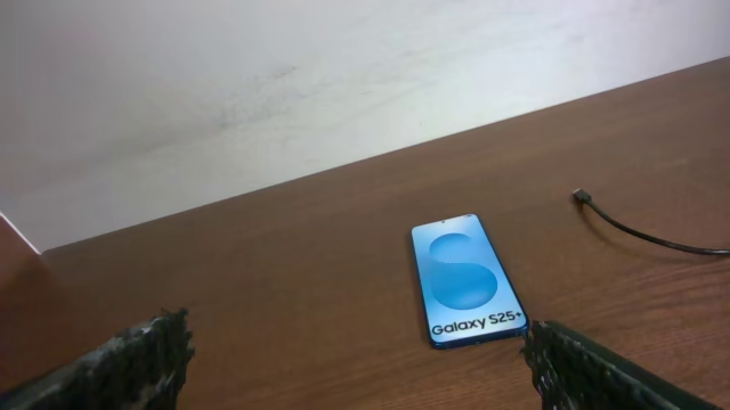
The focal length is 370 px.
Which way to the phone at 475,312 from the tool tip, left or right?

right

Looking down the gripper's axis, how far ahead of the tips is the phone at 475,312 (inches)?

6.0 inches

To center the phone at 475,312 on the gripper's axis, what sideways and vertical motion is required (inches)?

3.4 inches to the right; 5.2 inches down

